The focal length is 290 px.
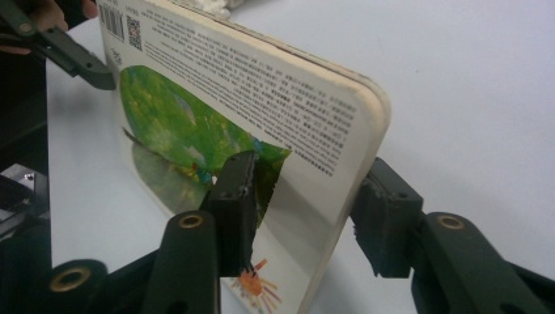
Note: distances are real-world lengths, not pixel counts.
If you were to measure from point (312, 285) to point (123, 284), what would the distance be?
0.060 metres

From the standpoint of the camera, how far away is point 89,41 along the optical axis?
0.373 m

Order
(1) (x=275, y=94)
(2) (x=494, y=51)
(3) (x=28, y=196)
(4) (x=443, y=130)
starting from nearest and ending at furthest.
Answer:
(1) (x=275, y=94)
(4) (x=443, y=130)
(2) (x=494, y=51)
(3) (x=28, y=196)

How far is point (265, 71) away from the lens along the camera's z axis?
85 mm

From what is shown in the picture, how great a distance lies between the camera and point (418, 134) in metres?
0.184

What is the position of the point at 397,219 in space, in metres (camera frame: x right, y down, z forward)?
(0.030, 0.015, 0.070)

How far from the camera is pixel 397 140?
0.186 meters

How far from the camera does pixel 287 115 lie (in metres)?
0.084

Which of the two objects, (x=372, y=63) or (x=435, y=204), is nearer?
(x=435, y=204)

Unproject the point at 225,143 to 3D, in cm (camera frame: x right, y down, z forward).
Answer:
(-2.1, -0.5, 11.4)

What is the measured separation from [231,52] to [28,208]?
1.331 m

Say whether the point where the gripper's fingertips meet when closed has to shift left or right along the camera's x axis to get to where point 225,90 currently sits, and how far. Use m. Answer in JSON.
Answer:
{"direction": "left", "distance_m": 0.027}

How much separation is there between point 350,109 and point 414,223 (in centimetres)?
3.3

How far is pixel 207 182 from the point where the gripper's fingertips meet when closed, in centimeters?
5.4

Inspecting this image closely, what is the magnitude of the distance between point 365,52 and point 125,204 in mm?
226

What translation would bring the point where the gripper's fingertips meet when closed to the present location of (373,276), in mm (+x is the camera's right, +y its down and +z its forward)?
(41, 56, 34)

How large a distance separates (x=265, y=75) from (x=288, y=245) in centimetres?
5.6

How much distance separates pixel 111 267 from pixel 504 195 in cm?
24.0

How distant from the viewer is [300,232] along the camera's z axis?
3.60 inches

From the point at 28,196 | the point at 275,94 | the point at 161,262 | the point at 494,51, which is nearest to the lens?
the point at 161,262

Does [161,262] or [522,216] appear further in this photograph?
[522,216]

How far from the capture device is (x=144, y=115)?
183 mm

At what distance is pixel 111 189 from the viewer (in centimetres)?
22.5

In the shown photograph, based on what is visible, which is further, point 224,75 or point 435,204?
point 435,204

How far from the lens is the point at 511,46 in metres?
0.204

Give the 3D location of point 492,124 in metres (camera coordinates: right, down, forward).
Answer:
(0.134, -0.020, 0.175)

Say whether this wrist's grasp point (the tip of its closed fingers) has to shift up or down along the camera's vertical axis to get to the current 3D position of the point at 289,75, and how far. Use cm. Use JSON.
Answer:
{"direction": "up", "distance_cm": 2.9}
